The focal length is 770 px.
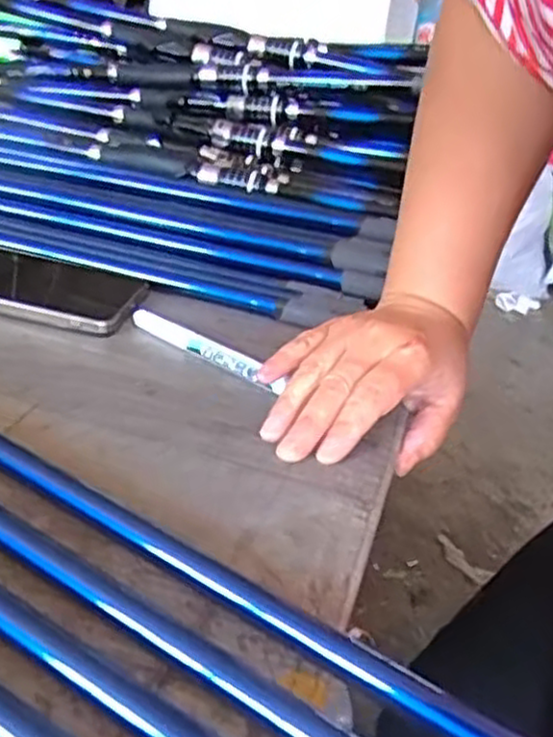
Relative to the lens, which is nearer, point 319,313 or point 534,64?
point 534,64

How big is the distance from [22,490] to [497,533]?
1430mm

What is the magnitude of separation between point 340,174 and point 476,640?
17.69 inches

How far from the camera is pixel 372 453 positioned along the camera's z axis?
1.267 feet

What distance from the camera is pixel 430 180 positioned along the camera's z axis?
456mm

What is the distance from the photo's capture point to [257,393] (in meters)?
0.423

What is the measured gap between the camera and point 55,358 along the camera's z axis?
1.409 ft

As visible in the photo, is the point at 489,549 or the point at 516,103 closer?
the point at 516,103

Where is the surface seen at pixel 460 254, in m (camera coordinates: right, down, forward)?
(0.106, -0.065, 0.452)

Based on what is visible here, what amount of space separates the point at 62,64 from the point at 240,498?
733mm

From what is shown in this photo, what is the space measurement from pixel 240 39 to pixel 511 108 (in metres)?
0.497

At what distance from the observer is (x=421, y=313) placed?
440mm

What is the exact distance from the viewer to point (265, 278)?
0.530 m

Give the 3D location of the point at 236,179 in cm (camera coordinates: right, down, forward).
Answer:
(-3.8, -17.6, 72.3)

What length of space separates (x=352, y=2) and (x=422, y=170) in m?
0.713

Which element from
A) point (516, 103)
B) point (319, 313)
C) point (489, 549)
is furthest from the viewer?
point (489, 549)

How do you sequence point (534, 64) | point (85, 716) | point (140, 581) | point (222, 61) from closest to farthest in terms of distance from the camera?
point (85, 716) → point (140, 581) → point (534, 64) → point (222, 61)

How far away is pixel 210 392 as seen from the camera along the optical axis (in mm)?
419

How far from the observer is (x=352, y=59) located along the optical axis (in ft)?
2.716

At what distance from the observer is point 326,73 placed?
2.633 ft

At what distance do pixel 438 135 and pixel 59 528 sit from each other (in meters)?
0.309

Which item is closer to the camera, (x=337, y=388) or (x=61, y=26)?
(x=337, y=388)

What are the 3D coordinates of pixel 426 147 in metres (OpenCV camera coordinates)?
(0.087, -0.129, 0.460)
